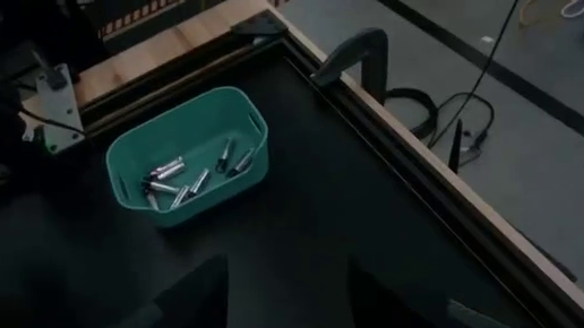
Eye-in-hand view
(1) If the teal tray at (x=188, y=131) were slid sideways to the farther side edge of the photo, which edge would it reach, left or right?
Solution: right
(2) Which side edge, right or left, could the silver battery at (x=183, y=190) reach with the shorter sideways trip?
Solution: left
(3) Would turning the camera left reduce the error in centring the teal tray at (x=188, y=131)?
Solution: yes
